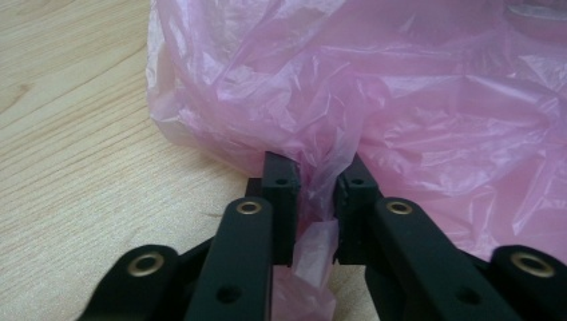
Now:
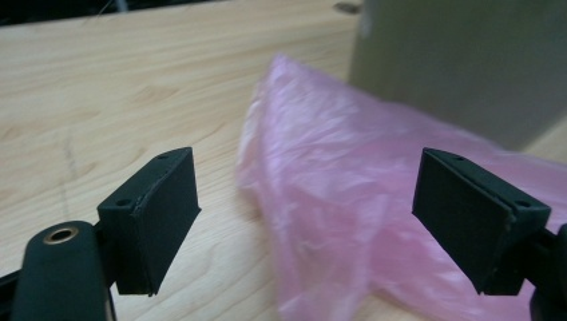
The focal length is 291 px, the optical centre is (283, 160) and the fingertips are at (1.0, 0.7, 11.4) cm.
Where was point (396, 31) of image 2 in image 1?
out of view
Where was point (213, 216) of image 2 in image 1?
[134, 181]
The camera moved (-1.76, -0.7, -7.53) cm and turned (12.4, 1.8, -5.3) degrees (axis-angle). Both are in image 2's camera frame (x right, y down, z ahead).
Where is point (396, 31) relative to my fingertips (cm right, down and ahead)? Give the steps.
Match in image 1: out of view, so can't triangulate
Depth by eye ~ 20.9 cm
Right of the camera ~ 8.2 cm
Down from the camera ~ -9.4 cm
From the fingertips = (right, down, depth) - fingertips = (8.2, -9.4, 20.9) - (1.0, 0.7, 11.4) = (7.2, -10.1, 9.5) cm
Would the fingertips close on that exact spot? no
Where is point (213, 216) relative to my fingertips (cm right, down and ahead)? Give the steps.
Match in image 1: (134, 181)
Lens distortion: small
Corrected for the turn = (134, 181) rotated by (-12.4, -1.8, 5.3) degrees = (112, 232)
Shift in x = 112 - 213 = -101 px
Pixels from centre = 112 - 283 = -171 px
Depth = (focal length * move right - pixels from centre * move ahead) / shift = (291 * (-1.76) - (-171) * (-7.53)) / (-101) = (-512.16 - 1287.63) / (-101) = -1799.79 / (-101) = 17.8 cm
Right of the camera = (x - centre x) * depth / focal length = (213 - 283) * 17.8 / 291 = -4.3 cm
Down from the camera = (y - centre y) * depth / focal length = (216 - 160) * 17.8 / 291 = 3.4 cm
From the fingertips = (right, down, depth) - fingertips = (-4.3, 3.4, 17.8) - (1.0, 0.7, 11.4) = (-5.3, 2.7, 6.4) cm
Would the fingertips close on that exact spot? no
